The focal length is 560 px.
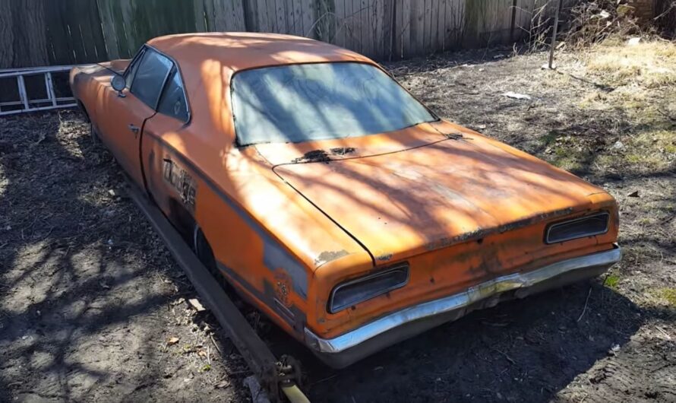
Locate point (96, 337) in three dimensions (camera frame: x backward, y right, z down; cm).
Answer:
(-317, -135, 76)

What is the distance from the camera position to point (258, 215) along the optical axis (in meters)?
2.66

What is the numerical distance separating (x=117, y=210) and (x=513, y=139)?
407cm

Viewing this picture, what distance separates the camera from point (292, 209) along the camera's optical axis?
2658mm

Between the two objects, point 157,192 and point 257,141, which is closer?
point 257,141

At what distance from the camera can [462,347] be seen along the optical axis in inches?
119

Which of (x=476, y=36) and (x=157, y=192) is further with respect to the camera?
(x=476, y=36)

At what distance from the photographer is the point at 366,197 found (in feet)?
9.20

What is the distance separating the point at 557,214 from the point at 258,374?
1.65 m

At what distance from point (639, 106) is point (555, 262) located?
4.93 metres

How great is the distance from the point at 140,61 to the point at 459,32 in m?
7.46

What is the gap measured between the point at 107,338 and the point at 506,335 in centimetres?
222

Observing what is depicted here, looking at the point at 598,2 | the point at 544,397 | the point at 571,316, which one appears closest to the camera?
the point at 544,397

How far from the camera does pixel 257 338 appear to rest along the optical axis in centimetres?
280

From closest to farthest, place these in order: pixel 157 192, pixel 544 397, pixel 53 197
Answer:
pixel 544 397
pixel 157 192
pixel 53 197

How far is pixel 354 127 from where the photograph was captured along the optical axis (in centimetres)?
360

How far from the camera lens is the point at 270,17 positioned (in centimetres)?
909

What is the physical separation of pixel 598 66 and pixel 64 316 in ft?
26.6

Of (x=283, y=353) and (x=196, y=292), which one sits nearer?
(x=283, y=353)

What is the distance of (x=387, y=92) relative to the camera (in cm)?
399

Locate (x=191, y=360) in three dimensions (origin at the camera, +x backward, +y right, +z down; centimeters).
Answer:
(-299, -78, 84)

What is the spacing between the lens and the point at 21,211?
15.1ft

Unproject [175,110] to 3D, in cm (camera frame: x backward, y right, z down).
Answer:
(-383, -110, -62)
